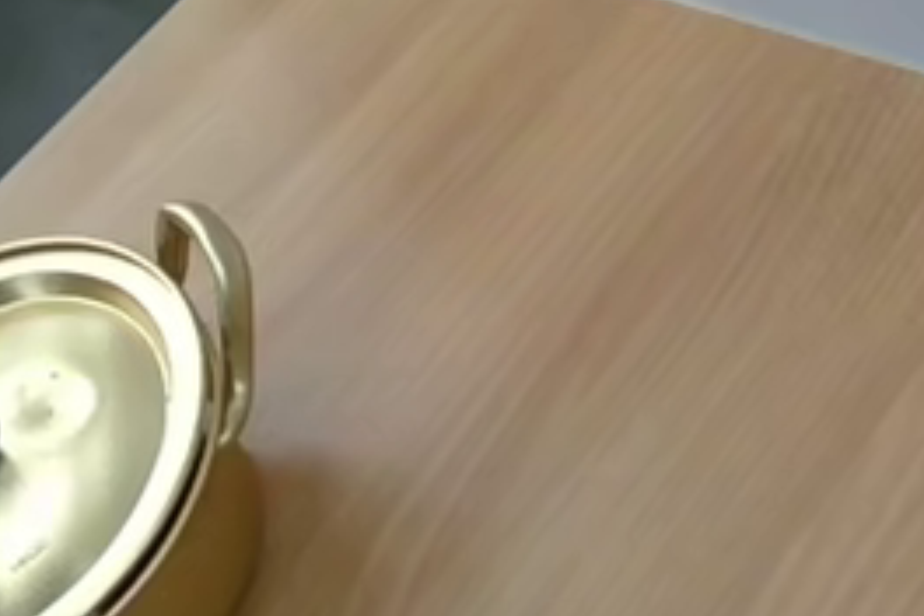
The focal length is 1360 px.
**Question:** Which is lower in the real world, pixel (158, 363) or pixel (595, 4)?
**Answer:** pixel (595, 4)

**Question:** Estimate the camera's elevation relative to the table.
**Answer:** 35.5 cm

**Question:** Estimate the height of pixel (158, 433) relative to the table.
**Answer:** 7.1 cm

